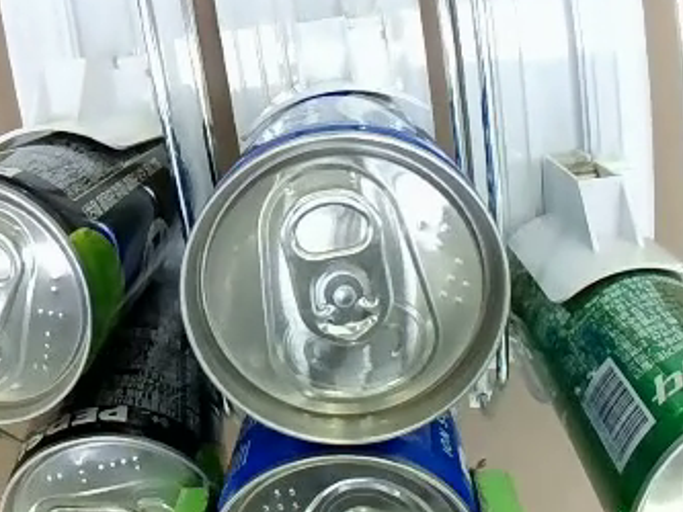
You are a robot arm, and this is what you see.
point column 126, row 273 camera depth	15.5 cm
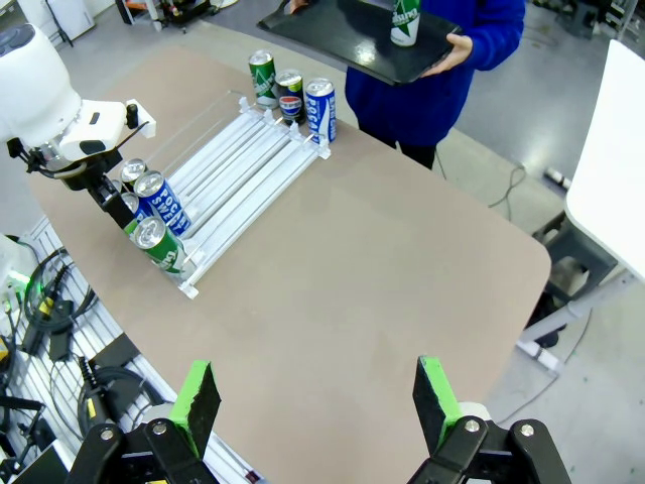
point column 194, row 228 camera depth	64.2 cm
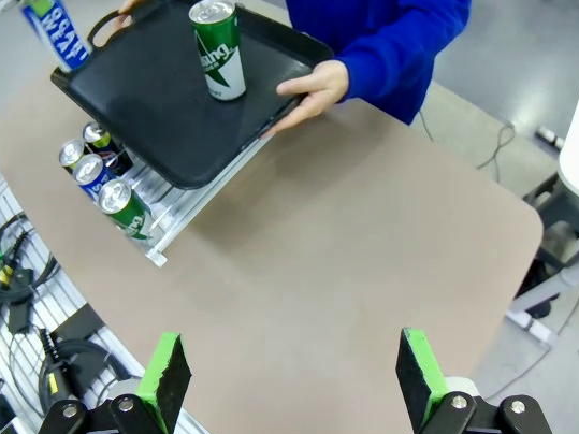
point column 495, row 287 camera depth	54.2 cm
